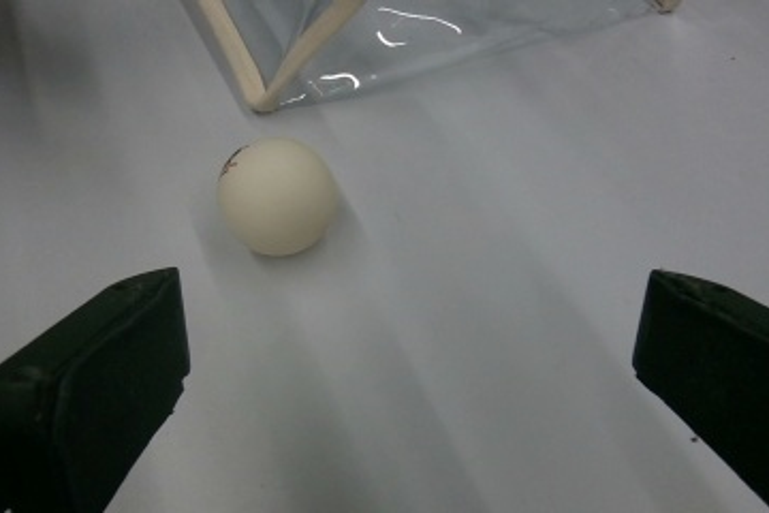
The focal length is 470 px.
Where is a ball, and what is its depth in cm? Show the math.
Location: (274, 195)
Edges: (252, 144), (304, 250)
Apparent size = √((304 − 252)² + (250 − 144)²) = 118 px
Physical size ≈ 3.8 cm
Depth = focal length × physical size ÷ apparent size = 470 × 3.8 ÷ 118 = 15.1 cm
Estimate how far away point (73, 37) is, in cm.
21.8
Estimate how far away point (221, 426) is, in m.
0.14
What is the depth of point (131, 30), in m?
0.22
